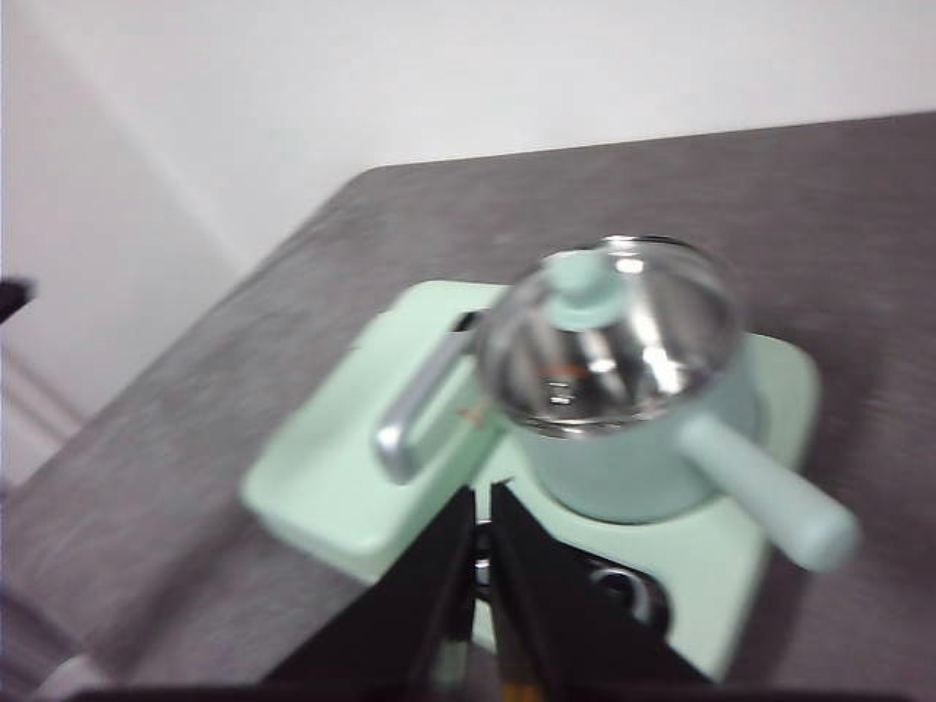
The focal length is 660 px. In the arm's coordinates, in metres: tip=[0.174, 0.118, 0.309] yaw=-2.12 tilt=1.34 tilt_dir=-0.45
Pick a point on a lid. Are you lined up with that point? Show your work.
Lid: at (614, 334)
Where the gripper would land if lowered vertically: below the image
Error right in the image ≈ 0.025 m
Error up in the image ≈ 0.224 m
Image right, in the arm's axes = (cos(yaw), sin(yaw)) = (cos(-2.12), sin(-2.12)) = (-0.522, -0.853)
Image up, in the arm's axes = (-sin(yaw), cos(yaw)) = (0.853, -0.522)
Move = error right * image right + error up * image up = 0.025 * (-0.522, -0.853) + 0.224 * (0.853, -0.522) = (0.178, -0.138) m
Target = tip + move = (0.174, 0.118) + (0.178, -0.138) = (0.352, -0.020) m
Distance to move = sqrt(0.178^2 + (-0.138)^2) = 0.225 m
Lined up (within 0.02 m)? 0.225 >= 0.02, so no
